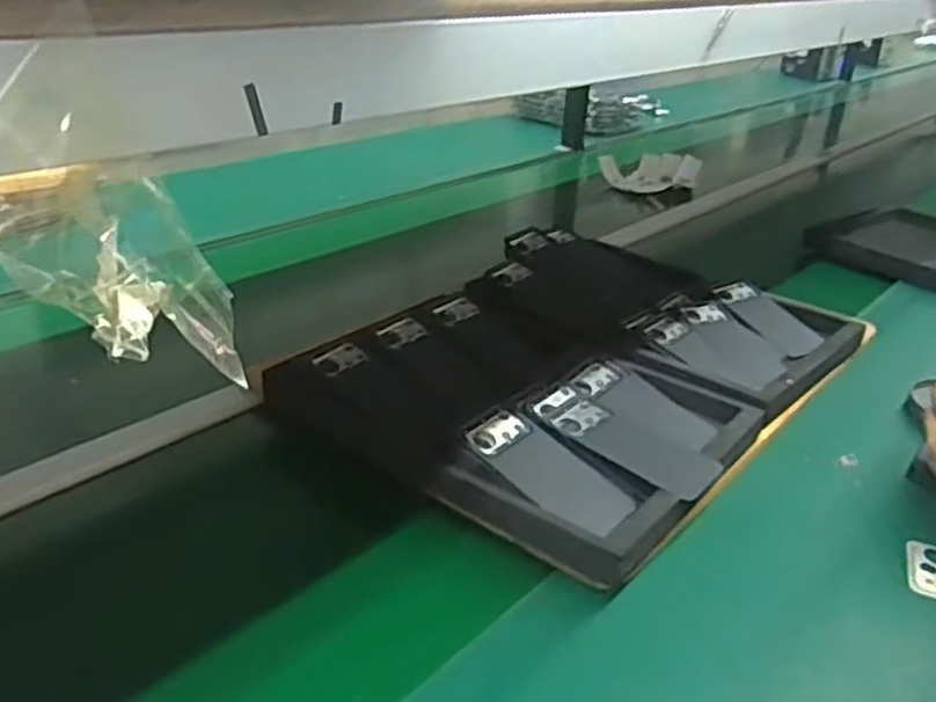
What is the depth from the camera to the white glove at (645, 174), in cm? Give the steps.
Edge pixels: (600, 172), (701, 167)
Physical span parallel to the image plane ≈ 21.9 cm
Apparent span = √((701 - 600)² + (172 - 167)²) = 101 px
Focal length ≈ 830 px
Distance from the camera = focal length · physical span / apparent span = 830 · 21.9 / 101 = 180.0 cm
